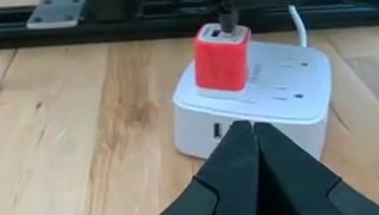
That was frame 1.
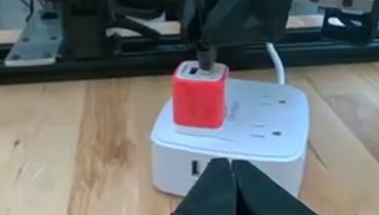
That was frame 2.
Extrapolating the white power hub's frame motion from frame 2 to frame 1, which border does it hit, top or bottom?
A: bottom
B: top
B: top
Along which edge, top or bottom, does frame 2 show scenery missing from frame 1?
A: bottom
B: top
B: top
